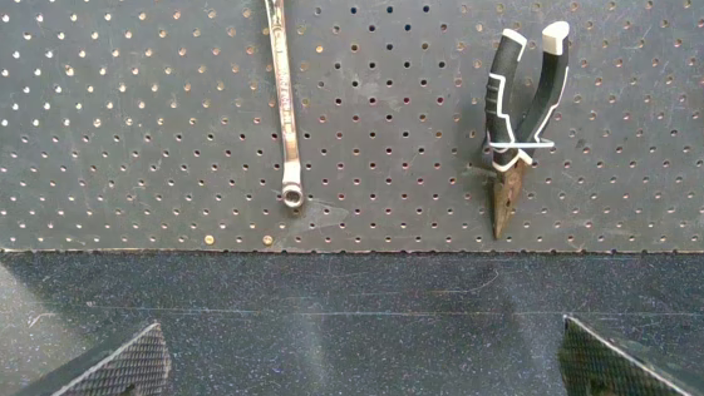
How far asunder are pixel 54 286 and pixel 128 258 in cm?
5.7

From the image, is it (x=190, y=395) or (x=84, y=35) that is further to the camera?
(x=84, y=35)

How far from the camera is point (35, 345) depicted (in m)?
0.284

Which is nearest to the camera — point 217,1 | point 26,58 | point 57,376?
point 57,376

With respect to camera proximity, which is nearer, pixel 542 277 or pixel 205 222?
pixel 542 277

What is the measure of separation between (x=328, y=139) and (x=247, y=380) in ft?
0.599

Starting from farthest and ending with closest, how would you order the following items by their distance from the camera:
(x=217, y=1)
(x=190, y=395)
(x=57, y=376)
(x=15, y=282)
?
(x=15, y=282), (x=217, y=1), (x=190, y=395), (x=57, y=376)

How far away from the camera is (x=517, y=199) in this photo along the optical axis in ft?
1.115

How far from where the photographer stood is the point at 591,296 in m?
0.311

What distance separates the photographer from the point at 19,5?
0.300m

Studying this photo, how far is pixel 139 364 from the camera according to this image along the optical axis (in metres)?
0.090

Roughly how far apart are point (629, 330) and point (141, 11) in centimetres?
41.8

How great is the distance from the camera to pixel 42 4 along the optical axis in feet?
0.979

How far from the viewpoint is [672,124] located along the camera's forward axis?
31.1cm

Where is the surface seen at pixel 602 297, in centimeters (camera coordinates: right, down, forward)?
(19.2, 7.6, 30.9)

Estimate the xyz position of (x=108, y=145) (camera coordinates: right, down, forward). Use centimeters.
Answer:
(-20.2, -4.3, 33.6)

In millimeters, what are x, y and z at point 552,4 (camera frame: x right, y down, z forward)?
(142, -137, 284)

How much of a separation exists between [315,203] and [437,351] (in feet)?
0.498

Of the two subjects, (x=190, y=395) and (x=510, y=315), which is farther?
(x=510, y=315)

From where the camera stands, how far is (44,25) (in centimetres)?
30.4

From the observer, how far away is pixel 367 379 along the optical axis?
0.255 metres

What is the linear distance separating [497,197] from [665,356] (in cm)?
15.1

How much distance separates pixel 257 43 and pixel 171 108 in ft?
0.290
